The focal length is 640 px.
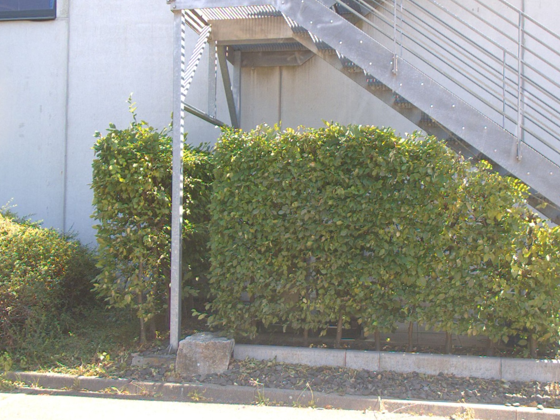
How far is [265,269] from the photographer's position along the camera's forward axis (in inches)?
221

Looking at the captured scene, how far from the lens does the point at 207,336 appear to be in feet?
19.1

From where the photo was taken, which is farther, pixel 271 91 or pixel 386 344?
pixel 271 91

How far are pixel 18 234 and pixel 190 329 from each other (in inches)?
73.8

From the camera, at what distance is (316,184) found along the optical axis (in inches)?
218

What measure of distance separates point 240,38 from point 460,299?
3.51m

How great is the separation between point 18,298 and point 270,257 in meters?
2.42

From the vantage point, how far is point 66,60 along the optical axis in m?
8.59

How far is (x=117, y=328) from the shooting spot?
6.62m

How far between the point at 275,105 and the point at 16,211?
3.74 meters

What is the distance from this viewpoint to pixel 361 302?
5.48 metres

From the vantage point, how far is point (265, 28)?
675cm

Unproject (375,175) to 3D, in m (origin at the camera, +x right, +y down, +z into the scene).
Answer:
(0.81, -0.28, 5.44)

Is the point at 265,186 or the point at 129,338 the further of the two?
the point at 129,338

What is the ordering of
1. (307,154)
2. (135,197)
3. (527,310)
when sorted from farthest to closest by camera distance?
1. (135,197)
2. (307,154)
3. (527,310)

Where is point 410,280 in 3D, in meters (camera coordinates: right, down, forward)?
(1.12, 0.58, 5.52)

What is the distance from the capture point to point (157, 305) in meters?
6.08

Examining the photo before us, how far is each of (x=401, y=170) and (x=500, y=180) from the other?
0.81 m

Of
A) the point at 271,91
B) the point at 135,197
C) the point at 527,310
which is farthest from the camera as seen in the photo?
the point at 271,91

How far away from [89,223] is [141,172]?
2919 millimetres

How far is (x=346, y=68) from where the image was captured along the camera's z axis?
6.52 metres

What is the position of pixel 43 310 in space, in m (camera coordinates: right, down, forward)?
(-2.22, 0.90, 6.12)

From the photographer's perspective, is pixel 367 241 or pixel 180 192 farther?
pixel 180 192
